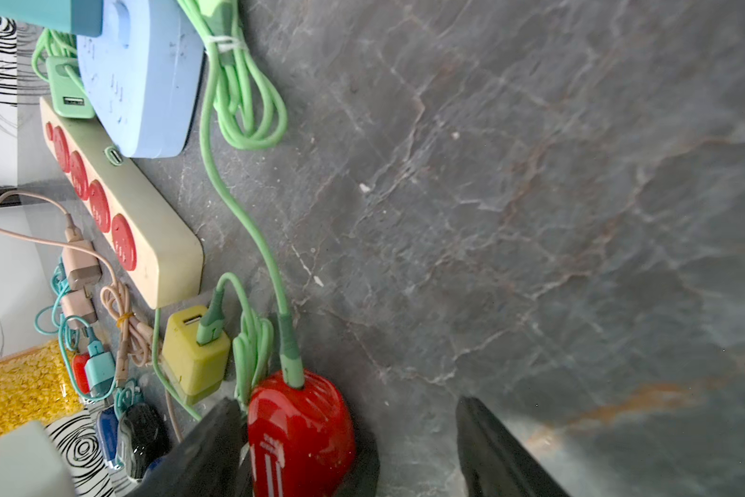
Left or right: which way must the jaws travel to line up with the blue socket block? Tell me briefly.
Left for the blue socket block.
What is the remaining forward travel for the fingers to reach the blue socket block? Tell me briefly.
10.6 cm or so.
Tell the distance of the fingers tips to the beige power strip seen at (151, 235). Answer in a sentence.
I'd put it at 16.8 cm.
how much up/down does the arm need to go, in the gripper's frame, to face the blue socket block straight on
Answer in a sentence.
The blue socket block is 8.3 cm up.
